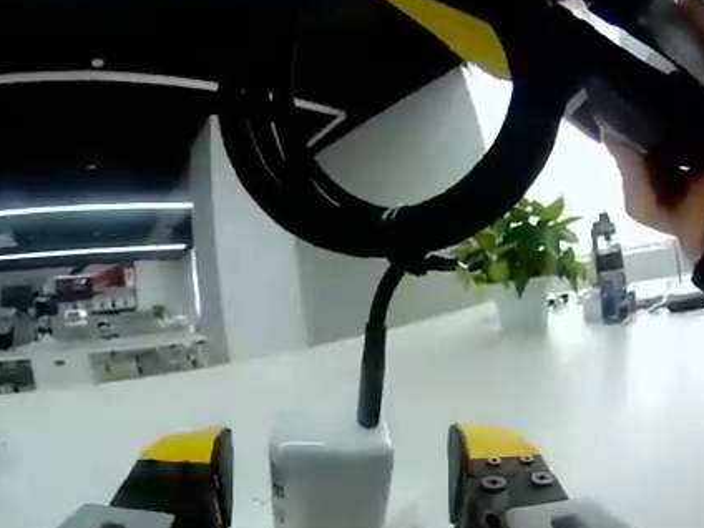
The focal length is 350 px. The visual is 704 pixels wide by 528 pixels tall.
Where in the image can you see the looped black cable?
(349,208)

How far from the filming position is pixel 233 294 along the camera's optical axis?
106.61 inches

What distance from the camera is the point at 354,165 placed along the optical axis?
10.794 feet

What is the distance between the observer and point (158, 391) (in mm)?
623

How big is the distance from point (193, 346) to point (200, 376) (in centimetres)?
201.2

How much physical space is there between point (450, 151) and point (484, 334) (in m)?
1.995

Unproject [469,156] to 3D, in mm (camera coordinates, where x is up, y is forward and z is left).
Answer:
(783, 2403, -867)

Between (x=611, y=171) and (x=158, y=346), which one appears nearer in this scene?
(x=611, y=171)

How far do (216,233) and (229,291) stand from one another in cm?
48.2

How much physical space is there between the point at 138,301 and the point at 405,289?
3.458 metres

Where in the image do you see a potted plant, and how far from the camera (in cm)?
(523, 256), 74.5 cm

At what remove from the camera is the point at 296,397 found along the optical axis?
533 mm

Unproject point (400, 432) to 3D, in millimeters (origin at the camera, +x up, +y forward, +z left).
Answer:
(-183, 350, -55)

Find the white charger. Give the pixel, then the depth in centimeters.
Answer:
(329,484), 8.8 centimeters

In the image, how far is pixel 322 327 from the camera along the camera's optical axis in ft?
12.230

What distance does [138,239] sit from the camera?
4.287 meters

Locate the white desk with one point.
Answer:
[648,414]

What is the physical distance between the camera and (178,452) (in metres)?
0.082

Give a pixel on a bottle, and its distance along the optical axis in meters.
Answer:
[610, 264], 0.624 meters

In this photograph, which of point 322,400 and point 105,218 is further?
point 105,218

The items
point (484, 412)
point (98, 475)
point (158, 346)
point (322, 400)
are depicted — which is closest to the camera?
point (98, 475)

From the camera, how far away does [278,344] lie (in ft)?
9.541
